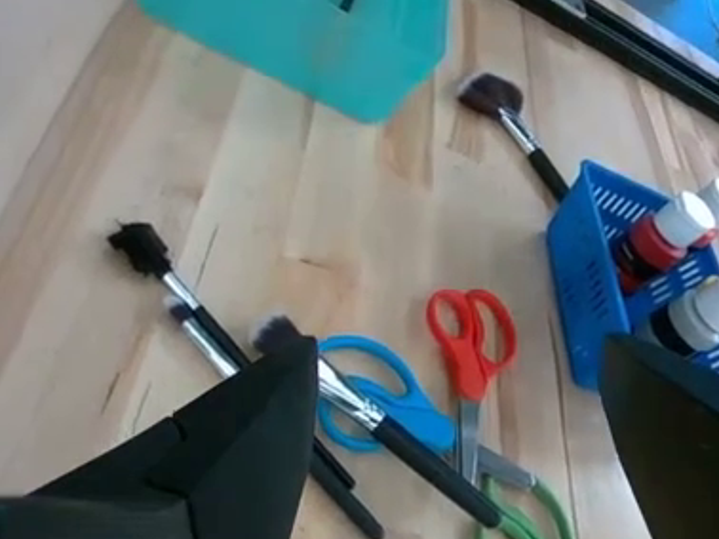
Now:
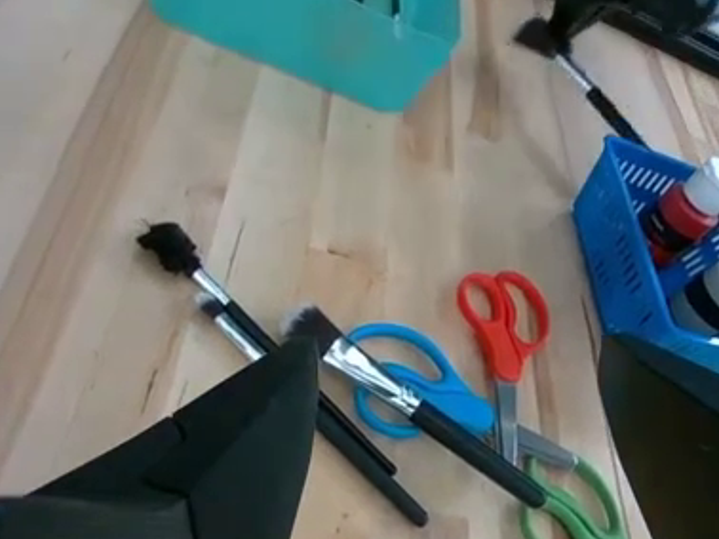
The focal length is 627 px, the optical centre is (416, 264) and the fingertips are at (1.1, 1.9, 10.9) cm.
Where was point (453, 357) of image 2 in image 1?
[419, 372]
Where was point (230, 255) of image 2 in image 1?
[202, 261]
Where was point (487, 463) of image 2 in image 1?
[446, 481]
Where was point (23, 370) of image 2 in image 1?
out of view
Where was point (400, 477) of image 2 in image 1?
[358, 491]
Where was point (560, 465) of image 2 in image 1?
[517, 485]
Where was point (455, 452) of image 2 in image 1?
[415, 468]
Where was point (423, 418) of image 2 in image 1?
[385, 433]
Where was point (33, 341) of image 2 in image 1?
out of view
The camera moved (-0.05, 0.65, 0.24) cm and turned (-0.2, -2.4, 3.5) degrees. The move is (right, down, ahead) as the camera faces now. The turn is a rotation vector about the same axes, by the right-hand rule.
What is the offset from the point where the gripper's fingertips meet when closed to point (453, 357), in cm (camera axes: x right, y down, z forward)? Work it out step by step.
Same point in image 1: (419, 372)
Lens distortion: small
With the camera's turn undone = (419, 372) rotated by (0.2, 2.4, -3.5) degrees = (452, 369)
Parallax in y = 369 - 357 = 12 px
Pixels from centre = 369 - 264 = 105 px
Depth = (focal length * move down - pixels from centre * move ahead) / parallax = (627 * 0.65 - 105 * 0.24) / 12 = (407.55 - 25.2) / 12 = 382.35 / 12 = 31.9 cm
Right of the camera = (x - centre x) * depth / focal length = (453 - 416) * 31.9 / 627 = 1.9 cm
Down from the camera = (y - centre y) * depth / focal length = (357 - 264) * 31.9 / 627 = 4.7 cm
Offset = (right, down, depth) - fingertips = (1.9, 4.7, 31.9) - (1.1, 1.9, 10.9) = (0.8, 2.8, 21.0) cm
Between the fingers? no
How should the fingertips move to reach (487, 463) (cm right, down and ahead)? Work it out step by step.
Same point in image 1: (446, 481)
Lens distortion: small
With the camera's turn undone = (446, 481) rotated by (0.2, 2.4, -3.5) degrees = (485, 476)
Parallax in y = 476 - 463 = 13 px
Pixels from centre = 476 - 264 = 212 px
Depth = (focal length * move down - pixels from centre * move ahead) / parallax = (627 * 0.65 - 212 * 0.24) / 13 = (407.55 - 50.88) / 13 = 356.67 / 13 = 27.4 cm
Right of the camera = (x - centre x) * depth / focal length = (487 - 416) * 27.4 / 627 = 3.1 cm
Down from the camera = (y - centre y) * depth / focal length = (463 - 264) * 27.4 / 627 = 8.7 cm
Offset = (right, down, depth) - fingertips = (3.1, 8.7, 27.4) - (1.1, 1.9, 10.9) = (2.0, 6.8, 16.5) cm
Between the fingers? no
